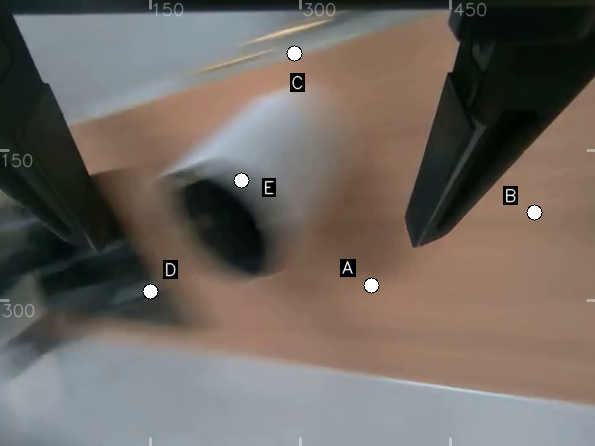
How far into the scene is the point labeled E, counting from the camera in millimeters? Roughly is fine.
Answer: ~383 millimetres
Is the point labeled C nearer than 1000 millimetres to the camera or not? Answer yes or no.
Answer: yes
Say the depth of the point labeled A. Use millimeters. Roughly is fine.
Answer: ~661 millimetres
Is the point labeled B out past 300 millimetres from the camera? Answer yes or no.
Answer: yes
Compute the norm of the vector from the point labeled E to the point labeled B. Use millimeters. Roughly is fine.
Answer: ~350 millimetres
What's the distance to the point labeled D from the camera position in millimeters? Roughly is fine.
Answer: ~980 millimetres
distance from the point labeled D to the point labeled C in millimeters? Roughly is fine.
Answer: ~714 millimetres
